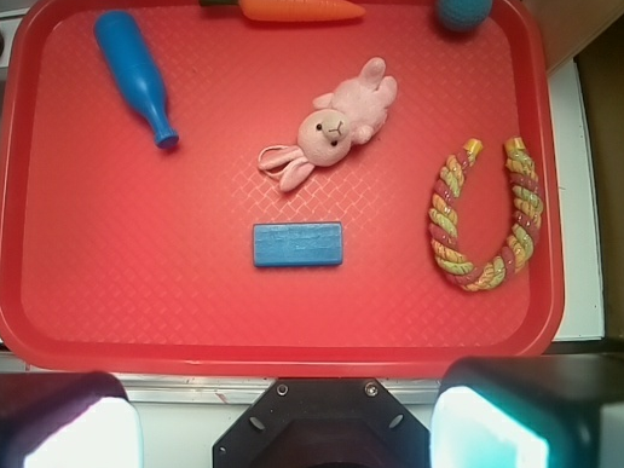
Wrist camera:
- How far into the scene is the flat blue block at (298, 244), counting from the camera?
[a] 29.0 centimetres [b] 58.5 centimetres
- a
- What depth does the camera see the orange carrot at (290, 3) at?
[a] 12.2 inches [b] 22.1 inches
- a
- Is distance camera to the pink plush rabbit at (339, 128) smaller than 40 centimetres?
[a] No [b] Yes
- b
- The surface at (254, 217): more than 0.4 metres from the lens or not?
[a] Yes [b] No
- b
